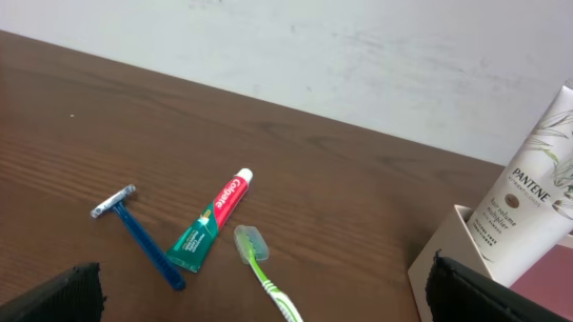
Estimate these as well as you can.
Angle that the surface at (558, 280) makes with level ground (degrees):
87
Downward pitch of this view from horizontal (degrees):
32
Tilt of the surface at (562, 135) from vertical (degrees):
12
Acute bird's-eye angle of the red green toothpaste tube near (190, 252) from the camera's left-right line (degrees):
68
